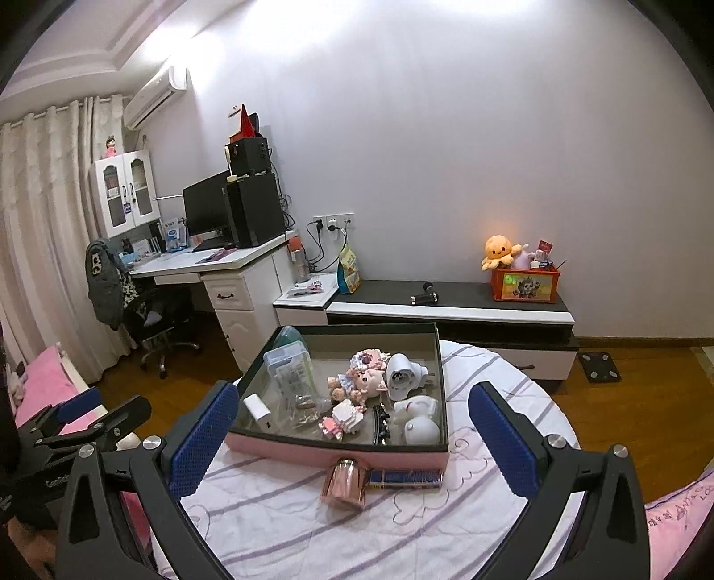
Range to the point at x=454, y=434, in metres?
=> 0.297 metres
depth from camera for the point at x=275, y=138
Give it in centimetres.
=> 134.7 centimetres
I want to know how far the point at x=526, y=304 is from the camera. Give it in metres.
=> 1.084 metres
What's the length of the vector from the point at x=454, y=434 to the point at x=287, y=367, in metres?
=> 0.230 metres
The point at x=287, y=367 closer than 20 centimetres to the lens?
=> nope
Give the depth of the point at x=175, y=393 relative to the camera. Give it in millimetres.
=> 1442 millimetres
